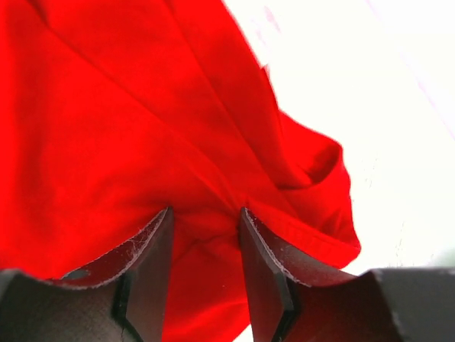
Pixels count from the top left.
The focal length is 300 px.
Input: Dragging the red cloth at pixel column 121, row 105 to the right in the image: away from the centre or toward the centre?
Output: toward the centre
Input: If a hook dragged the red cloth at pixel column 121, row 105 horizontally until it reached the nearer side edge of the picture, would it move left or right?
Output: left
